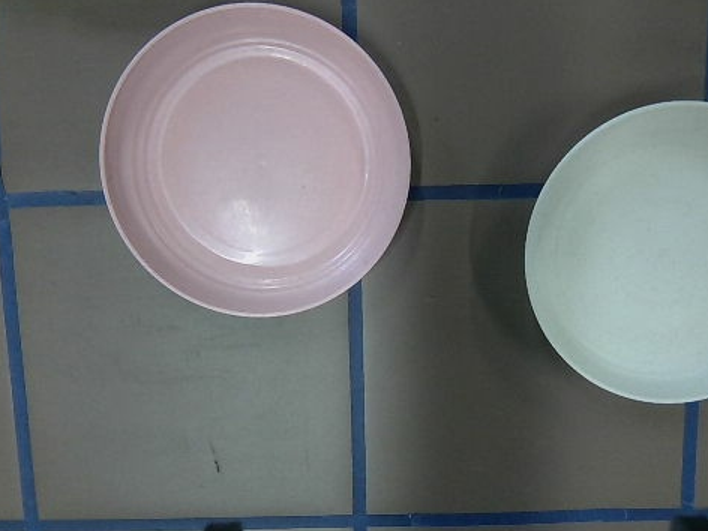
> Is the surface at (578, 459) less than 100 centimeters away from where the picture was taken? Yes or no?
Yes
> Depth reading at the pale pink plate at (254, 158), in centimeters? Answer in a sentence.
From where the picture was taken, the pale pink plate at (254, 158) is about 48.0 centimeters away.
> What distance is the surface at (444, 399) from the camera at, in centimeters? Answer in a sentence.
Relative to the camera, the surface at (444, 399) sits at a depth of 49.7 centimeters.
> what is distance of the surface at (452, 428) to the camera
In centimeters, please. Answer in a sentence.
Along the camera's viewing axis, the surface at (452, 428) is 49.9 centimeters out.
> Let me know the depth of the cream-white plate at (674, 249). In centimeters, please. Answer in a sentence.
The camera's distance to the cream-white plate at (674, 249) comes out to 46.8 centimeters.
> Length of the straight line joining the cream-white plate at (674, 249) and the surface at (62, 38), in centimeters? Reply in plain English.
Straight-line distance, the cream-white plate at (674, 249) to the surface at (62, 38): 43.8 centimeters.
